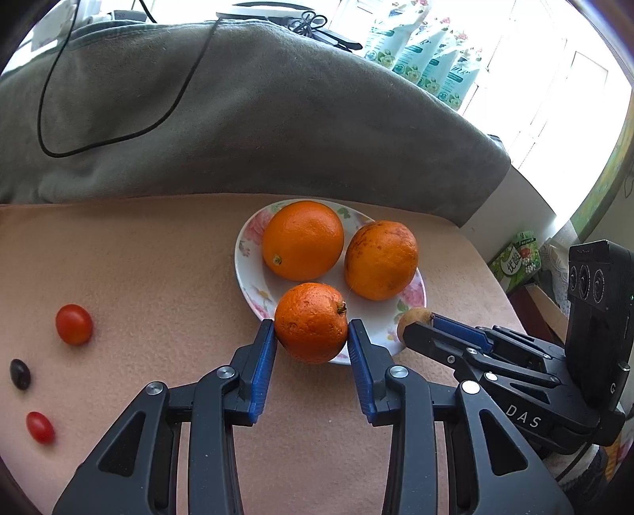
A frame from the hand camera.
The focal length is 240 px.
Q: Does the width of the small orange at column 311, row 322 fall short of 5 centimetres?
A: Yep
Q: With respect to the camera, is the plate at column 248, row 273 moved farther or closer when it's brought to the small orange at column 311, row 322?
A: closer
